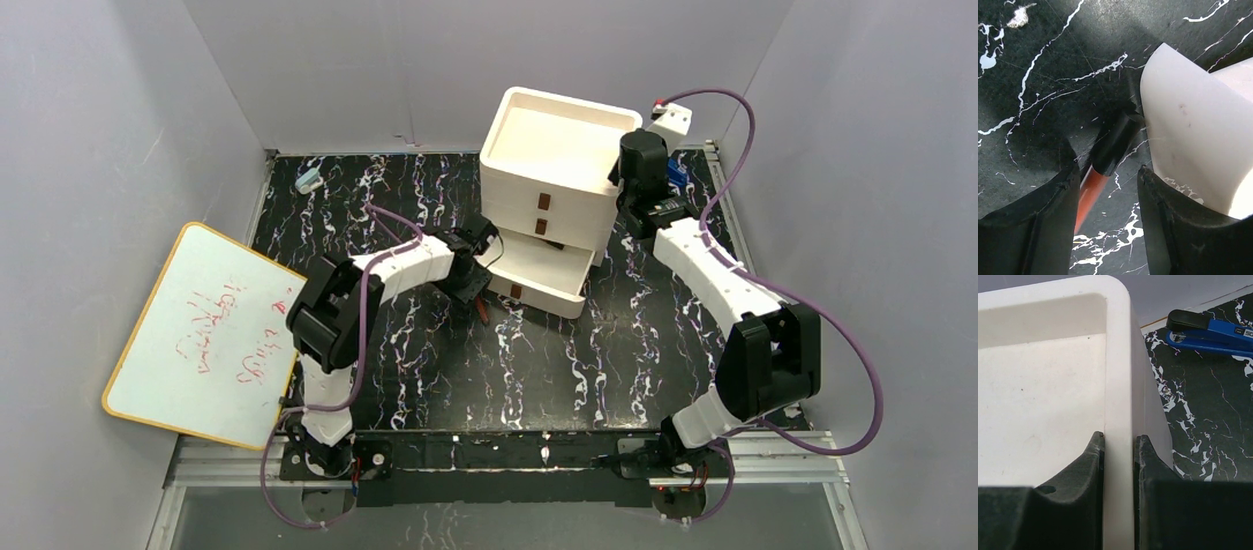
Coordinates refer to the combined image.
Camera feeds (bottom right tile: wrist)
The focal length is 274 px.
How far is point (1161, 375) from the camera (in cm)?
45.8
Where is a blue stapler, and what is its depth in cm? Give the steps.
Position in the image: (1213, 333)
Edge pixels: (1211, 351), (1215, 319)
Apparent span = sqrt((1215 - 1211)^2 + (351 - 319)^2) = 32 px
Physical span: about 5.1 cm
Depth = focal length * physical span / apparent span = 274 * 5.1 / 32 = 43.7 cm
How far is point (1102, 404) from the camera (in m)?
0.17
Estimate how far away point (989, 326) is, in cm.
18.8
